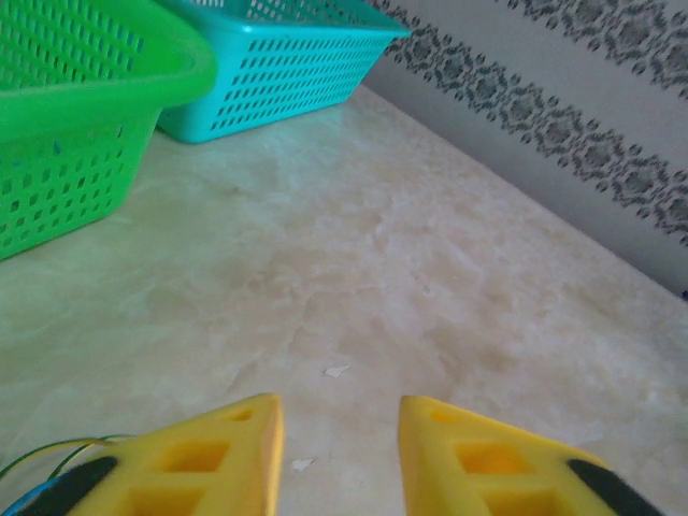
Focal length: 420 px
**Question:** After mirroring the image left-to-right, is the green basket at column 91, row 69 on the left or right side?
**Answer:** right

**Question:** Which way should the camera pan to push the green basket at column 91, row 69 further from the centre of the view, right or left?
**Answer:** right

